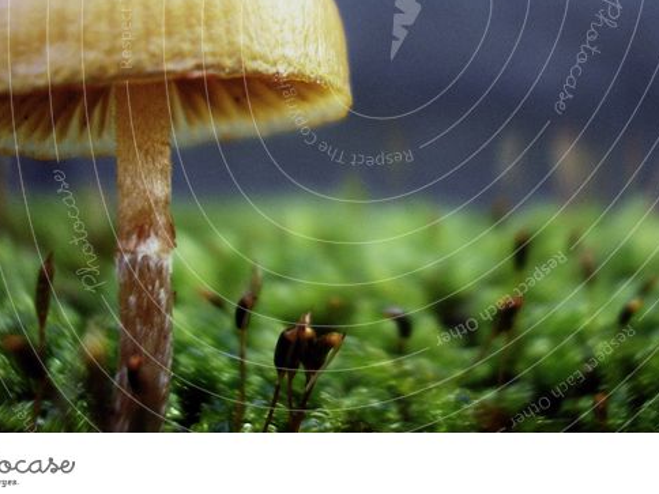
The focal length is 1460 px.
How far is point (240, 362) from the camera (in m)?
0.082
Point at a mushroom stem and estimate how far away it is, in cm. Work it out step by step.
Pixel: (143, 255)
Edge pixels: (143, 83), (143, 429)
Apparent span = 429 − 83 = 346 px
Real span ≈ 1.9 cm
Distance = focal length × real span / apparent span = 1460 × 1.9 / 346 = 8.0 cm
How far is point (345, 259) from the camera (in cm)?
8.3
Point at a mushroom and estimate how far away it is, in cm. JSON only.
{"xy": [142, 61], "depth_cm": 7.2}
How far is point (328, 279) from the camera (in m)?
0.083
